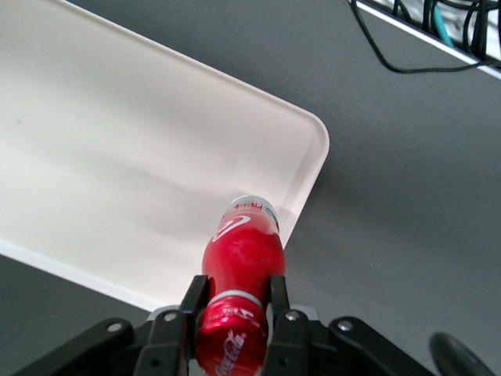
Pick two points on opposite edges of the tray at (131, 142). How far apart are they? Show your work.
Physical size ~ 26.0 cm
Edges: (72, 280), (175, 52)
Size in pixels = sqrt((175 - 72)**2 + (280 - 52)**2) = 250 px
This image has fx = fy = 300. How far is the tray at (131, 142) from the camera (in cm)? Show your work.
Depth = focal length * physical size / size in pixels = 300 * 26.0 / 250 = 31.2 cm
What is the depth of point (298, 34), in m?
0.293
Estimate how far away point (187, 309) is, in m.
0.120
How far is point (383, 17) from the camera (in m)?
0.292
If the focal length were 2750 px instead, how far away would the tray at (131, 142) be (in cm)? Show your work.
Depth = focal length * physical size / size in pixels = 2750 * 26.0 / 250 = 286.0 cm
